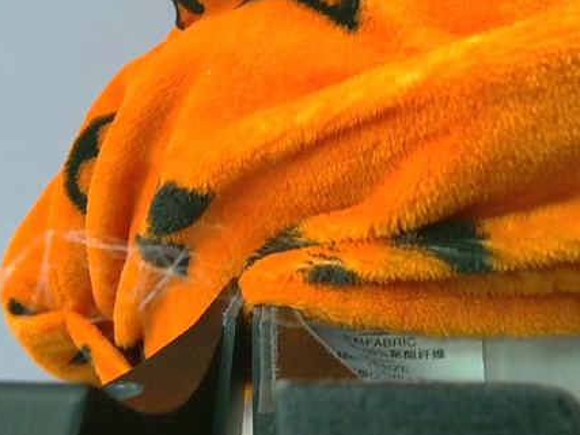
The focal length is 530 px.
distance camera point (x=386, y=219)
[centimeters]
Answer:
about 11 centimeters
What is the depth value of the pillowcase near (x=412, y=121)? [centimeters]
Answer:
about 11 centimeters
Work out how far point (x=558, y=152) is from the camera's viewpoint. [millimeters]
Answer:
about 99 millimeters
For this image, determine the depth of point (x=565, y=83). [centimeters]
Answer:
about 9 centimeters
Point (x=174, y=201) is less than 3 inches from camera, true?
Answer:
no
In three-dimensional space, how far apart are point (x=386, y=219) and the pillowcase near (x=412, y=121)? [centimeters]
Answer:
about 2 centimeters
